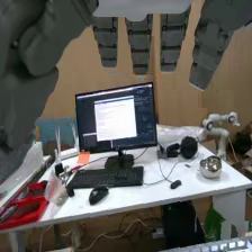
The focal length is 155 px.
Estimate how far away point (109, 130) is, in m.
1.068
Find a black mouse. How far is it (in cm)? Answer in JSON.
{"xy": [98, 195], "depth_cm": 77.3}
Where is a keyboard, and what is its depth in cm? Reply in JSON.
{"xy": [107, 177], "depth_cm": 92.7}
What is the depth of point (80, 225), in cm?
176.6
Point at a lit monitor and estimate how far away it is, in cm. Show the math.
Position in the image: (117, 118)
Endpoints: (78, 130), (156, 123)
Apparent size = √((156 − 78)² + (130 − 123)²) = 78 px
Real size ≈ 53.9 cm
Depth = focal length × real size / apparent size = 155 × 53.9 / 78 = 107.1 cm
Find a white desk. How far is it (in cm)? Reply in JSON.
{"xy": [151, 197], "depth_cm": 74.2}
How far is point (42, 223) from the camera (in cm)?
71.0
